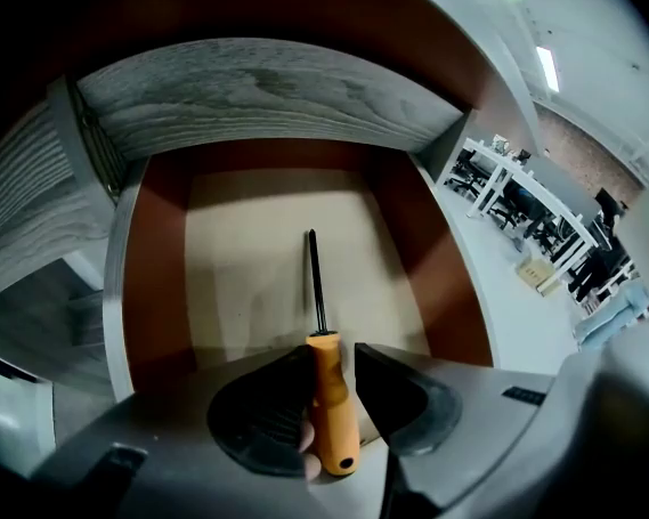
* **the open drawer at (249, 258) depth estimate:** 113 mm
* **the screwdriver at (333, 411) depth value:** 85 mm
* **point (308, 251) z-depth:** 128 mm
* **point (188, 200) depth:** 113 mm
* **point (486, 274) z distance from camera:** 1010 mm
